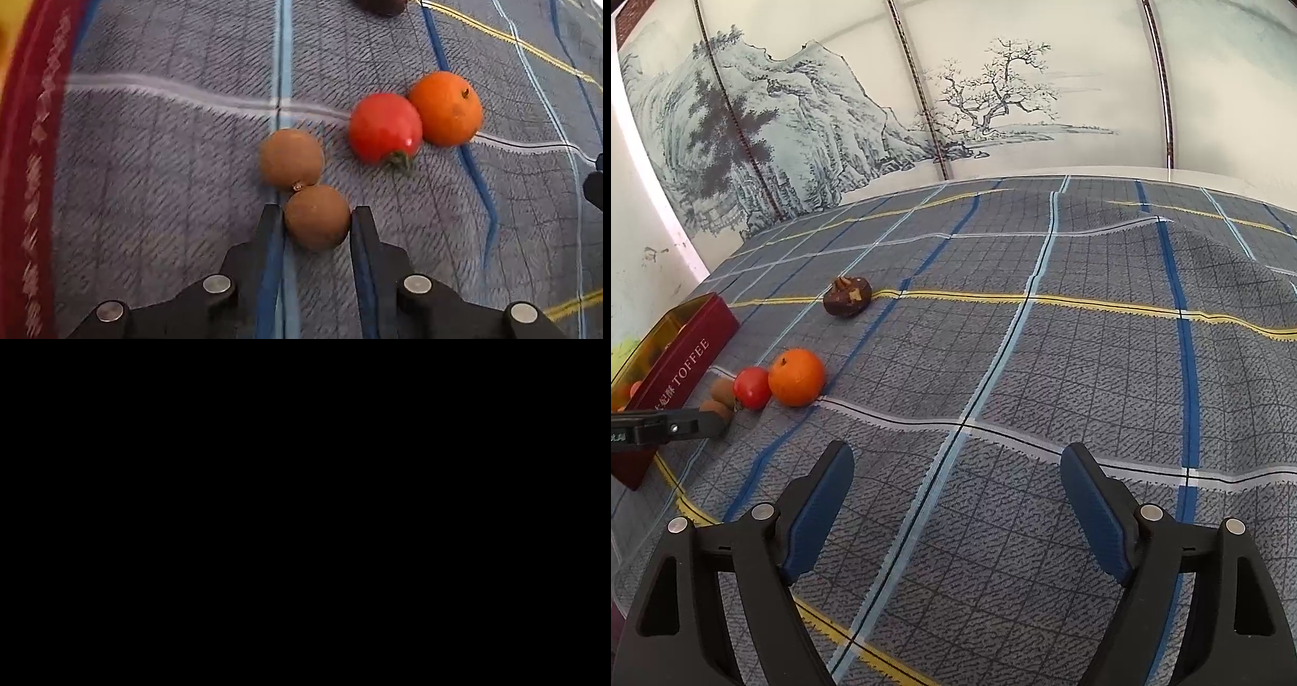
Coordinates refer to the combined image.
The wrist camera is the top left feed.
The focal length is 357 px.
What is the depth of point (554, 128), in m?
0.226
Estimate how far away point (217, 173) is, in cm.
13.1
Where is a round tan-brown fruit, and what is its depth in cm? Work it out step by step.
Location: (317, 217)
Endpoints: (312, 185), (322, 250)
Apparent size = √((322 - 312)² + (250 - 185)²) = 66 px
True size ≈ 2.1 cm
Distance = focal length · true size / apparent size = 357 · 2.1 / 66 = 11.4 cm
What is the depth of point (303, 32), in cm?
18.3
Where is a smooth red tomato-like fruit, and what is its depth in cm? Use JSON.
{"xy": [384, 128], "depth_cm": 14.0}
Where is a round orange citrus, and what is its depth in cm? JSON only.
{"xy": [447, 110], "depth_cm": 15.6}
